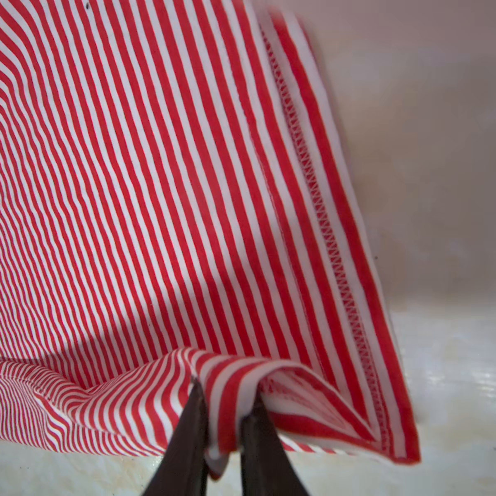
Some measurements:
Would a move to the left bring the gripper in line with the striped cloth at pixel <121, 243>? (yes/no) yes
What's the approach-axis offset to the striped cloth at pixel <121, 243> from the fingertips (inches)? 3.5
